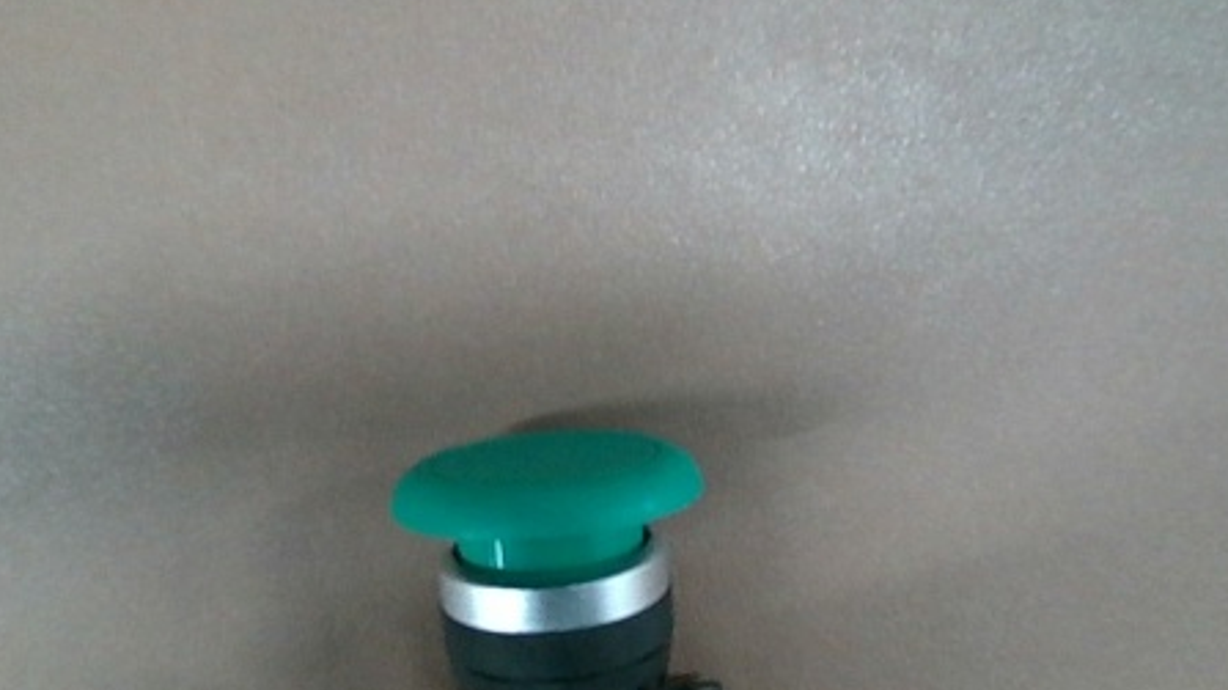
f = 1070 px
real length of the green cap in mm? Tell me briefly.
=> The true length of the green cap, not its pixel size, is 37 mm.
